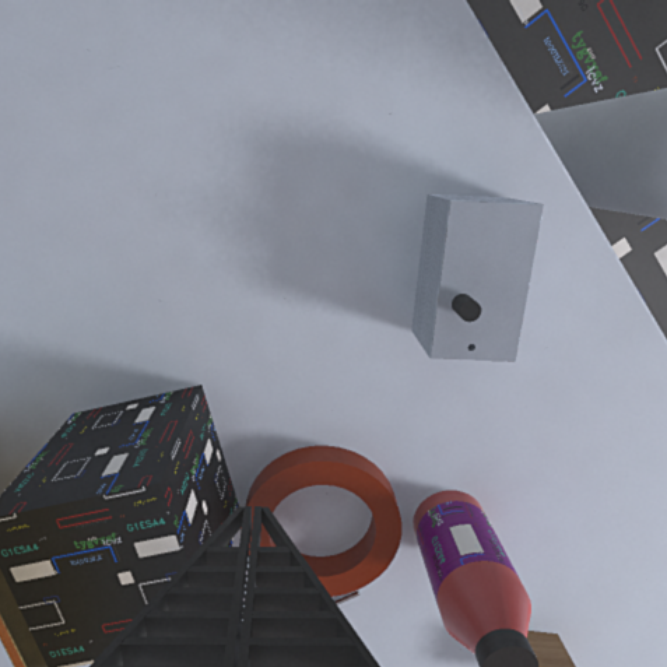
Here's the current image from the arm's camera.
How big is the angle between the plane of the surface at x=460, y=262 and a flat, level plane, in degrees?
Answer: 0
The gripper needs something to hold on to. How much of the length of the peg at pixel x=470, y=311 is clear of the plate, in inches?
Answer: 0.7
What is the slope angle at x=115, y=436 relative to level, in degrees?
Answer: 90
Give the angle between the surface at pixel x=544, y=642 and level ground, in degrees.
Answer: 90
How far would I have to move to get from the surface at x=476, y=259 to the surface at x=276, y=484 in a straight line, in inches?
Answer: 7.7
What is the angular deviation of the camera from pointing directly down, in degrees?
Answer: 16
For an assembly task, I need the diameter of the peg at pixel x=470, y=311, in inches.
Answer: 0.5
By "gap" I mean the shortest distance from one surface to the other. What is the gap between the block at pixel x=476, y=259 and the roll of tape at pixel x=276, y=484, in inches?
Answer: 3.8
